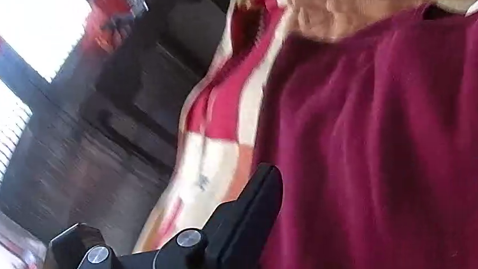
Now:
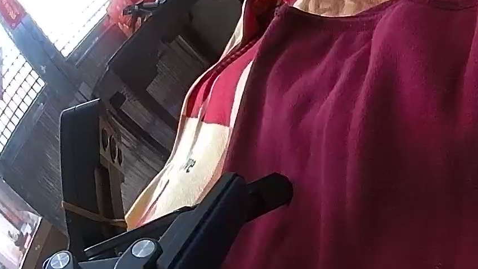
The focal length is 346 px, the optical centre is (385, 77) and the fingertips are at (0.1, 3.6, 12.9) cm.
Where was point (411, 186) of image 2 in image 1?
[427, 201]
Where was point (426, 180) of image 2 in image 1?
[439, 195]
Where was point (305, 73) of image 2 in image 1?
[314, 94]
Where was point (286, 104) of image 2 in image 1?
[299, 122]
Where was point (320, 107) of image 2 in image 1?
[334, 126]
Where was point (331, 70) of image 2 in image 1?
[338, 90]
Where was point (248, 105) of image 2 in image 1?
[263, 132]
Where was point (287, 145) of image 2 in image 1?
[304, 159]
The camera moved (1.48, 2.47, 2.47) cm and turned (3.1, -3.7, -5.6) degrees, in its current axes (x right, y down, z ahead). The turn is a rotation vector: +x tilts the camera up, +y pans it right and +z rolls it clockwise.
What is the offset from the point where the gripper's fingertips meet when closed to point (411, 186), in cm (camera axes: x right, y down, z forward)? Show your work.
Same point in image 1: (427, 201)
Lens distortion: too large to triangulate
Depth ≈ 13.0 cm
Right of the camera ≈ 1.0 cm
Down from the camera ≈ 4.3 cm
Offset = (right, down, depth) - fingertips = (1.0, 4.3, 13.0) - (0.1, 3.6, 12.9) = (0.9, 0.7, 0.1) cm
Between the fingers? yes
